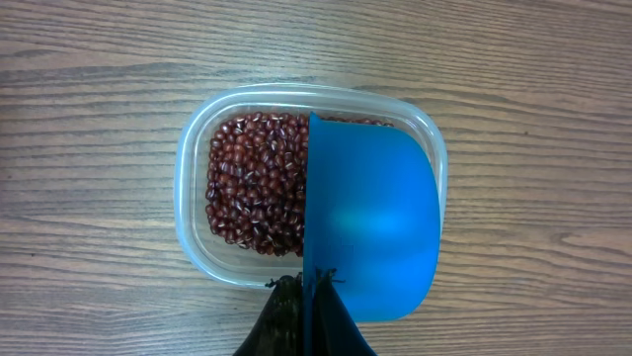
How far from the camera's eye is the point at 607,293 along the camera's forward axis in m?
0.31

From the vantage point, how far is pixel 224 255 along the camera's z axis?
0.20 m

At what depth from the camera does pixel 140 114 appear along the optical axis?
235 mm

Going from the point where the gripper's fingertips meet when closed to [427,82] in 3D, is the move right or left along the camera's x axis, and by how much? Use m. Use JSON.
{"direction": "right", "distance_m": 0.094}

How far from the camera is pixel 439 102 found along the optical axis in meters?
0.27

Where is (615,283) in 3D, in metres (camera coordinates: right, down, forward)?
(0.294, 0.104, 0.309)

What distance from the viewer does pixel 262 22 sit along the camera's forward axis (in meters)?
0.24

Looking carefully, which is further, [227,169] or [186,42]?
[186,42]

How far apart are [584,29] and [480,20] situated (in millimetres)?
100

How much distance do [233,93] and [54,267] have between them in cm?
19.7

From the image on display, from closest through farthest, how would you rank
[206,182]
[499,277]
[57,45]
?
[206,182] < [57,45] < [499,277]

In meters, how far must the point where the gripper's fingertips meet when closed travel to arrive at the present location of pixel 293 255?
0.12

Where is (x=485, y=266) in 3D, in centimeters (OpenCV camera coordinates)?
(15.5, 8.1, 28.7)

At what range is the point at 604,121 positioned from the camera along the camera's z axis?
292mm

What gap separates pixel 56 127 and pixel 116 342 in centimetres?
16.9

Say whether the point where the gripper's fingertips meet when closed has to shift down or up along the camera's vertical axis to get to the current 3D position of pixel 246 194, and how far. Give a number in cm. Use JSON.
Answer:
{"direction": "up", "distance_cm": 2.4}

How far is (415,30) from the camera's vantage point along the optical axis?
25.9 centimetres

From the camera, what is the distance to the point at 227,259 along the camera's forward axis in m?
0.19

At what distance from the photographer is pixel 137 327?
0.815 feet

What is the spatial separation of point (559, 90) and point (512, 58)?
5.5cm

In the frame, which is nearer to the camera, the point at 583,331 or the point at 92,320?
the point at 92,320

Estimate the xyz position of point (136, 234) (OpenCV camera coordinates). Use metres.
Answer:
(-0.134, 0.044, 0.242)

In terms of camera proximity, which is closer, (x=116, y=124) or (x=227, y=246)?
(x=227, y=246)

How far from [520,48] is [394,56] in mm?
115

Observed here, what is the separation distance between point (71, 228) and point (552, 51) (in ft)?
1.37

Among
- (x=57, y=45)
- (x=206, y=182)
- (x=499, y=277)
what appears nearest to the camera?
(x=206, y=182)

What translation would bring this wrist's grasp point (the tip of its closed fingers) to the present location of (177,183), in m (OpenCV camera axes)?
(-0.075, -0.031, 0.081)
